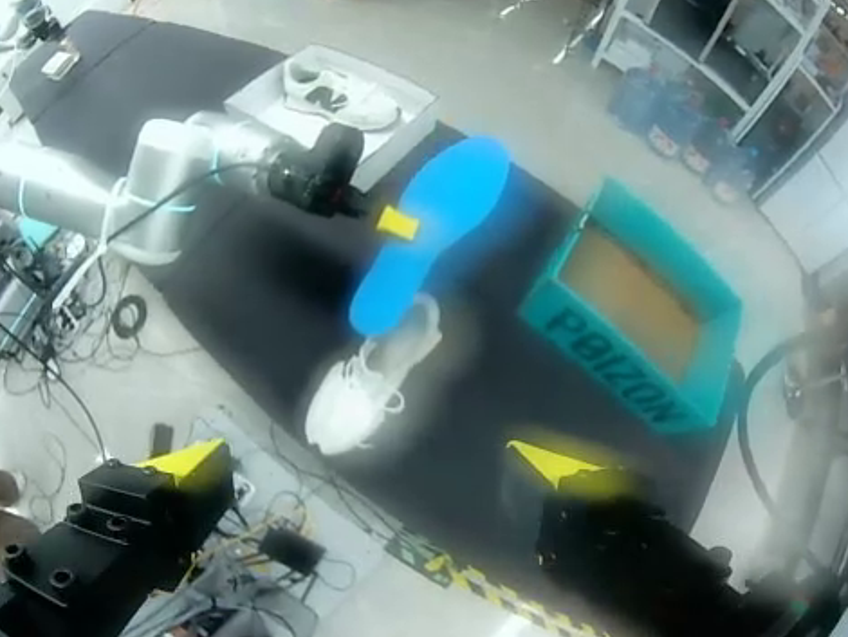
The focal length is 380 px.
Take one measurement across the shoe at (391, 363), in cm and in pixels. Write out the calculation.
True span ≈ 27.2 cm
Edge pixels: (312, 443), (439, 316)
Span in the image = √((439 - 312)² + (443 - 316)²) = 180 px
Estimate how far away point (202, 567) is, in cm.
94.5
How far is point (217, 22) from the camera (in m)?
2.320
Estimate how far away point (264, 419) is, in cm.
130.0
